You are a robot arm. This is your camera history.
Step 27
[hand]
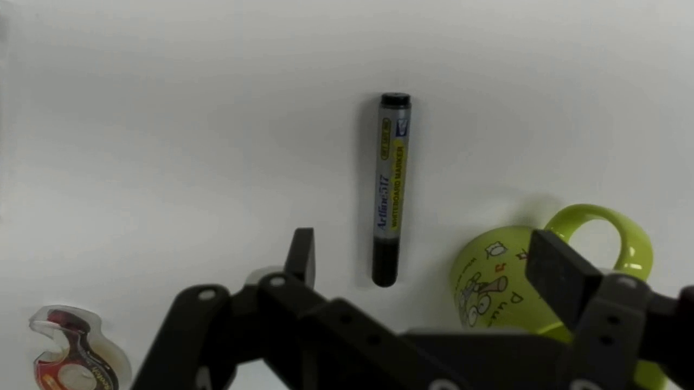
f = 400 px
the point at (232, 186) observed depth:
26 centimeters.
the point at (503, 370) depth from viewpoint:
8 centimeters.
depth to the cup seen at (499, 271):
23 centimeters.
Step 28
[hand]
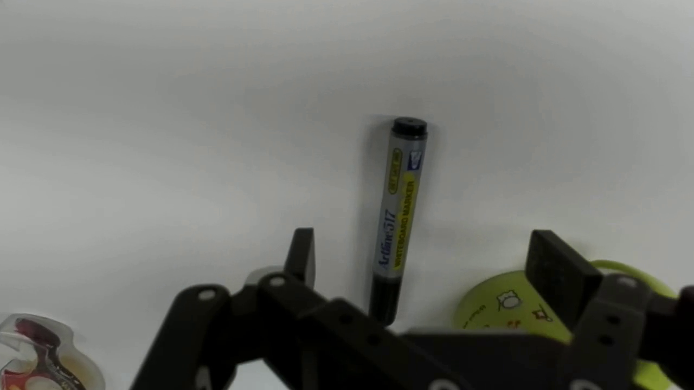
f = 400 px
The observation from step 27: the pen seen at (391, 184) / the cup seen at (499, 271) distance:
8 centimeters.
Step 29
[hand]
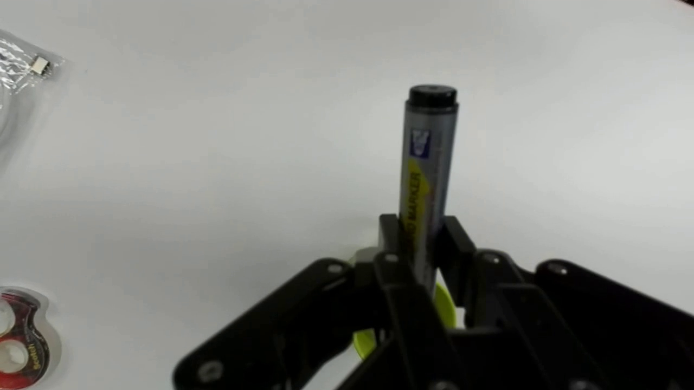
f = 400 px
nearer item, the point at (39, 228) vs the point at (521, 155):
The point at (39, 228).
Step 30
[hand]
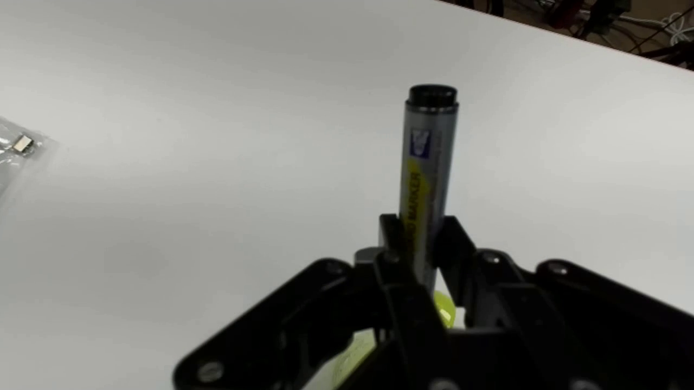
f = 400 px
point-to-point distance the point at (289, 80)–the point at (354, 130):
8 centimeters.
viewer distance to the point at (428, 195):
15 centimeters.
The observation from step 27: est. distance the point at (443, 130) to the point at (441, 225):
6 centimeters.
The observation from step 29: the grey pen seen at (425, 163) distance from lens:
14 centimeters.
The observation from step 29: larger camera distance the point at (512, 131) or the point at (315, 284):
The point at (512, 131).
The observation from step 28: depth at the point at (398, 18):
19 centimeters.
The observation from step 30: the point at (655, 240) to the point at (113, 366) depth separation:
7 centimeters.
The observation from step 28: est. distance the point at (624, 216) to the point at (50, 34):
32 centimeters.
